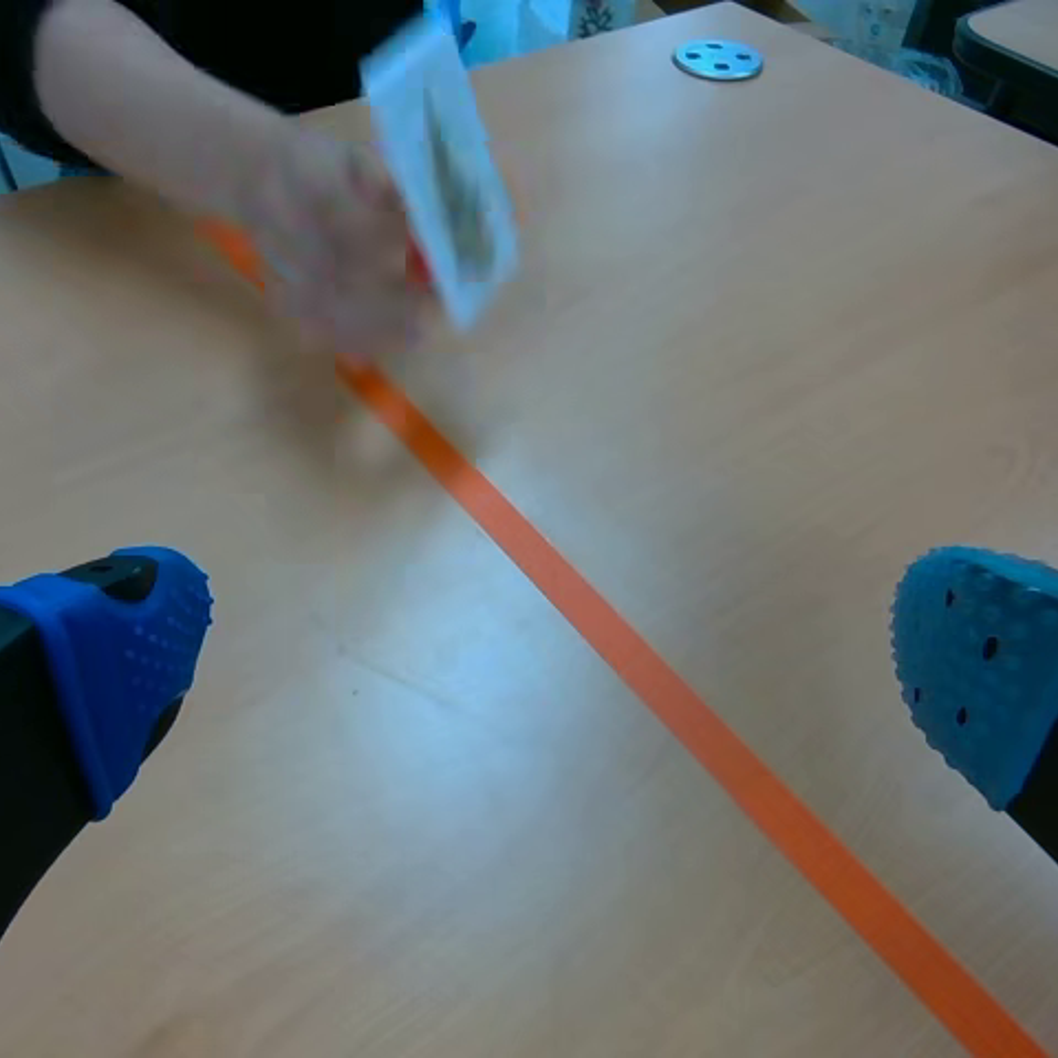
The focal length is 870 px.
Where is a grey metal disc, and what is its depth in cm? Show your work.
Pixel: (719, 60)
Endpoints: (675, 60), (761, 60)
Size in pixels = 761 − 675 = 86 px
Physical size ≈ 7.5 cm
Depth = focal length × physical size / size in pixels = 870 × 7.5 / 86 = 75.9 cm
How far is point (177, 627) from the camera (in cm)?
10.2
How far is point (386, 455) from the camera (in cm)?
42.1
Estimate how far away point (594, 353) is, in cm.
47.9
